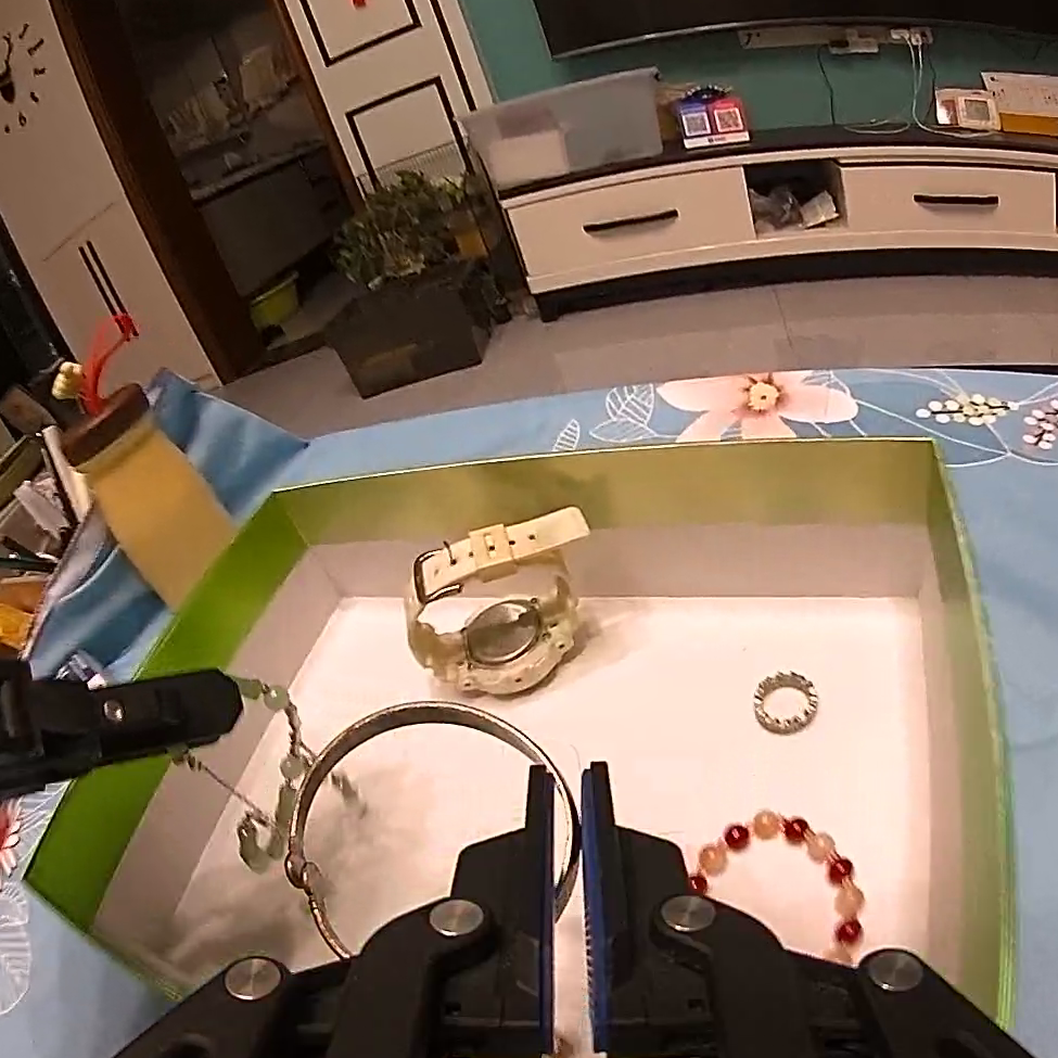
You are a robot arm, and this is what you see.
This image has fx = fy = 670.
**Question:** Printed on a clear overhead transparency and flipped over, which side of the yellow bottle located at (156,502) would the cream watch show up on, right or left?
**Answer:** left

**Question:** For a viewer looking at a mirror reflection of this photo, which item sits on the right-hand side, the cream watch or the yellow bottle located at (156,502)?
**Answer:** the yellow bottle

